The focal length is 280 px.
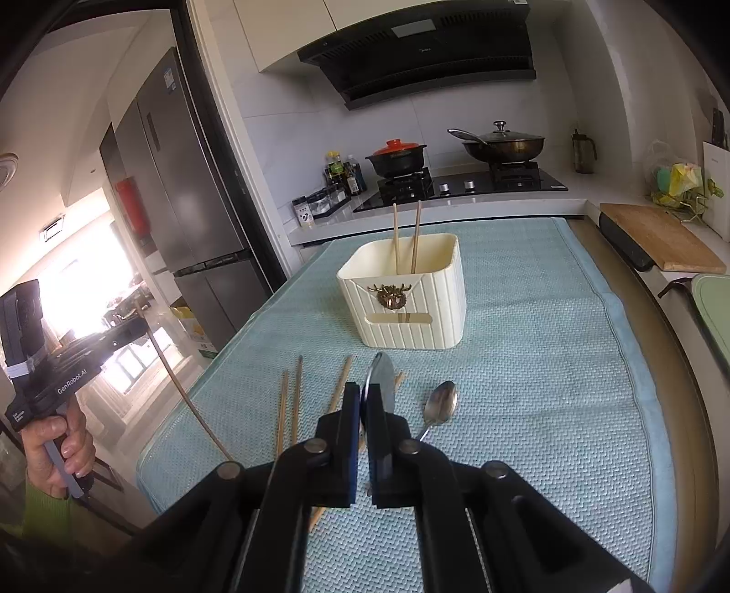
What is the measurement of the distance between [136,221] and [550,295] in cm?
200.5

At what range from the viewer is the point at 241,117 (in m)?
0.748

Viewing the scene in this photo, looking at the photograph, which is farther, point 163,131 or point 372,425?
point 163,131

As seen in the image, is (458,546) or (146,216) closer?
(458,546)

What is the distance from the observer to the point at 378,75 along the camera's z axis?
0.859m

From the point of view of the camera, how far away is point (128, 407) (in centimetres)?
227.2

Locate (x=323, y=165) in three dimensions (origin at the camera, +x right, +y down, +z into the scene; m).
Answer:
(-0.184, -0.735, 1.229)

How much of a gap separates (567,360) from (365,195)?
44.26 inches

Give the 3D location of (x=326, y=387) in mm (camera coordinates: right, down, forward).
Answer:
(-49, 106, 399)

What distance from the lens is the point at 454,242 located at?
0.389 metres

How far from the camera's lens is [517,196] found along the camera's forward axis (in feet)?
2.218

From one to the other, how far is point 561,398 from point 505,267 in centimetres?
32.4

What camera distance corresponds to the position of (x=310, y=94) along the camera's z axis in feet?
3.637

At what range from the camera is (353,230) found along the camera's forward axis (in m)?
0.909

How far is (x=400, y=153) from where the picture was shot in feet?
2.974

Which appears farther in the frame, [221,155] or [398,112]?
[398,112]
